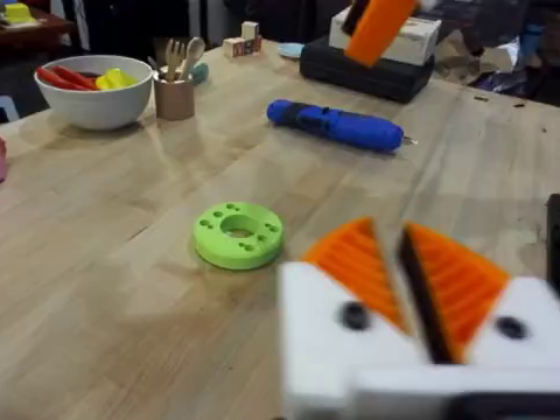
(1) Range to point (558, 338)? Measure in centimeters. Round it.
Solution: 10cm
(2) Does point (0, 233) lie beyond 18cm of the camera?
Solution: yes
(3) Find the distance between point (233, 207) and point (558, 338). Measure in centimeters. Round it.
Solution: 37cm
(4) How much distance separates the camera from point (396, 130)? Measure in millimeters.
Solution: 591mm
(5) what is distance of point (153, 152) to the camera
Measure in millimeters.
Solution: 570mm
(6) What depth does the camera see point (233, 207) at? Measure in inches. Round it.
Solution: 18in
